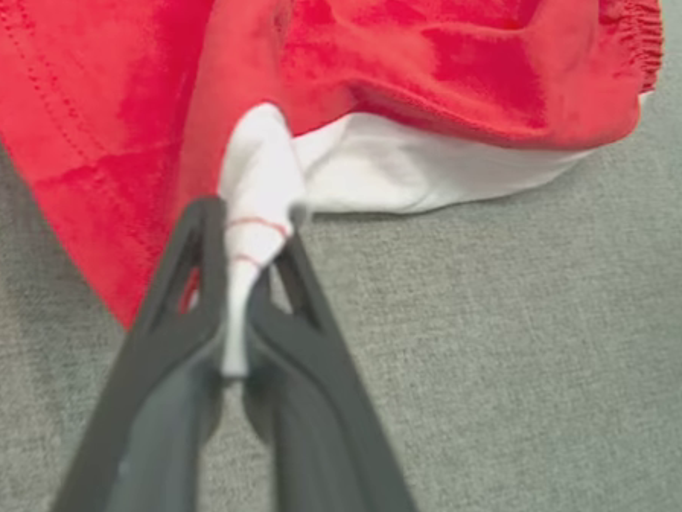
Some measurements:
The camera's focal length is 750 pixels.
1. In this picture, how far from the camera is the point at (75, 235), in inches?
Estimated at 5.7 inches.
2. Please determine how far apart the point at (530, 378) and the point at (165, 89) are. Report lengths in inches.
5.1 inches or so.
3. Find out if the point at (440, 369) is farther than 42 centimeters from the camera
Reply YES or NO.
NO.
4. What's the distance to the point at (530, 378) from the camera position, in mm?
That's 225 millimeters.
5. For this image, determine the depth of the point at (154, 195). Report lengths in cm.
It's about 16.1 centimeters away.
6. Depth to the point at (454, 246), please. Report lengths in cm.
About 22.3 centimeters.
